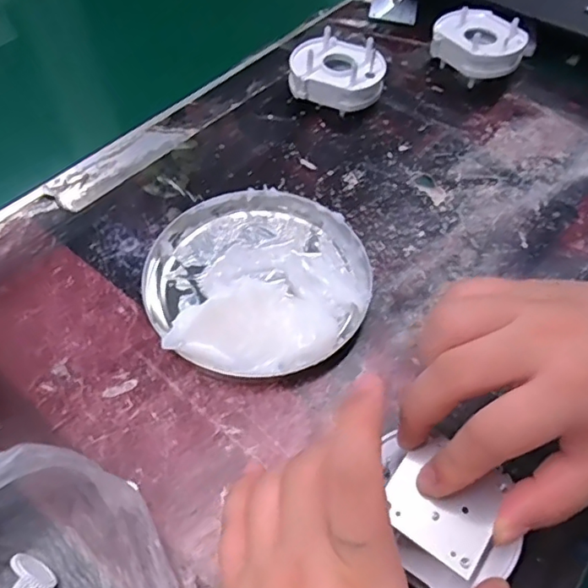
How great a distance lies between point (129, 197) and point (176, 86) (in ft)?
2.104

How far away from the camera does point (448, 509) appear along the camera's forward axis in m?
0.214

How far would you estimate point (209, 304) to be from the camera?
0.932 ft

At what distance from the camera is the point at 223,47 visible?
0.901m

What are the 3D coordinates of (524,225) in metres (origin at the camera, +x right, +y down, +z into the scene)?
(0.151, -0.045, 0.359)

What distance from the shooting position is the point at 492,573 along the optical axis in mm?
216

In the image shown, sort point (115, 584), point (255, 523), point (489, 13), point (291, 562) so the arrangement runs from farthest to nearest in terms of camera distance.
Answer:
1. point (489, 13)
2. point (115, 584)
3. point (255, 523)
4. point (291, 562)

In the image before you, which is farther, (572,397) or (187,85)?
(187,85)

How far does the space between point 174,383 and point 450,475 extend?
0.148 metres

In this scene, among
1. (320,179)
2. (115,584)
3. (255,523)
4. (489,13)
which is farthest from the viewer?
(489,13)

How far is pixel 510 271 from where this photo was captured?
339mm

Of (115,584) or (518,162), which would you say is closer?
(115,584)

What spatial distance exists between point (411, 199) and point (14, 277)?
25.4 cm

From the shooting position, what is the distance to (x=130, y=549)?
232mm

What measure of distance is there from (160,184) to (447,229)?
194 mm

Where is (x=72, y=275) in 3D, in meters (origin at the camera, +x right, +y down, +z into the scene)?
(-0.132, -0.011, 0.326)

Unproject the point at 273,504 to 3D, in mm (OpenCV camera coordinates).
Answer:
(-8, 78, 203)

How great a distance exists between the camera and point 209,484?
0.258 metres

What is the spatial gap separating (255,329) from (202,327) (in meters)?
0.027

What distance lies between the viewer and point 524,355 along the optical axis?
7.73 inches

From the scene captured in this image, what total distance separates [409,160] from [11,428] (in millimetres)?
301

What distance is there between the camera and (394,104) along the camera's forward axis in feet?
1.411

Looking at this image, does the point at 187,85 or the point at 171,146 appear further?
the point at 187,85
